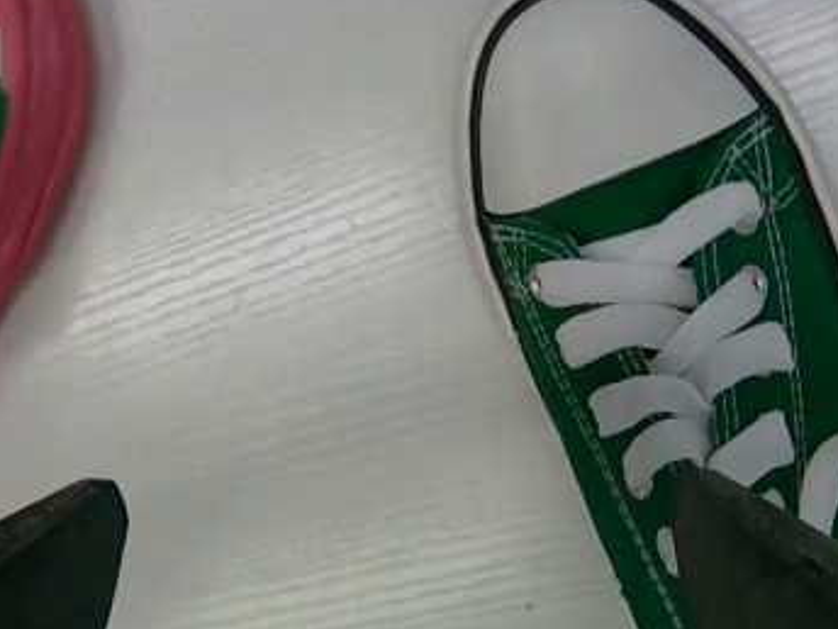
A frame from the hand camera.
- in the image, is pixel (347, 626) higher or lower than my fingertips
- lower
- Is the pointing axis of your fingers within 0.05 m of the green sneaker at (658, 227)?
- no
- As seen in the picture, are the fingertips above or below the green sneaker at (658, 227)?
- below
